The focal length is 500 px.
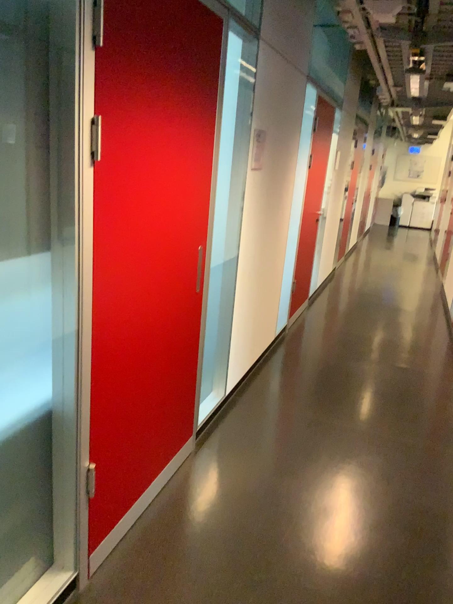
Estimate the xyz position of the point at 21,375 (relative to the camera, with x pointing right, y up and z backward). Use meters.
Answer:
(-0.60, -0.23, -1.46)

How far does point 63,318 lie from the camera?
1542 mm

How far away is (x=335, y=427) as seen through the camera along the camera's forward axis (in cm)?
311

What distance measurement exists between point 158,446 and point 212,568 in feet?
1.88

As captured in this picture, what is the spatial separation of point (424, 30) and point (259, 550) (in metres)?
2.75

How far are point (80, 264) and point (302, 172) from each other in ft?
10.2

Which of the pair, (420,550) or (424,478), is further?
(424,478)

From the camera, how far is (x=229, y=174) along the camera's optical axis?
2824 mm

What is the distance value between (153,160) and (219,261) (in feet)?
3.69

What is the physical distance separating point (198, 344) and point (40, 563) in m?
1.19

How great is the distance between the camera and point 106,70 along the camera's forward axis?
1447mm

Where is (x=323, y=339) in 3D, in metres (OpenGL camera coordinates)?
(0.90, -0.41, -4.65)

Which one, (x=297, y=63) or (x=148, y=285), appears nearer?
(x=148, y=285)

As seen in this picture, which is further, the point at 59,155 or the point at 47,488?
the point at 47,488

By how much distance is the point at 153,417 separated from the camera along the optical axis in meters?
2.19

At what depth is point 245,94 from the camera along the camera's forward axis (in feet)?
9.06

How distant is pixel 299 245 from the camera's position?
4691 millimetres

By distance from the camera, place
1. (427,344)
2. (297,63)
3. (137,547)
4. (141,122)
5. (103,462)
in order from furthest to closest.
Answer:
1. (427,344)
2. (297,63)
3. (137,547)
4. (103,462)
5. (141,122)

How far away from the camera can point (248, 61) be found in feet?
8.71

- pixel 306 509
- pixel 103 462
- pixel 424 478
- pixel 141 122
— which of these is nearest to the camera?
pixel 141 122

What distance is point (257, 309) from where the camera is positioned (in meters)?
3.54

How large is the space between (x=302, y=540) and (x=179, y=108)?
6.04ft

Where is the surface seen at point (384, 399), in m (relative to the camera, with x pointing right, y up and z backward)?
(1.12, -0.73, -3.54)
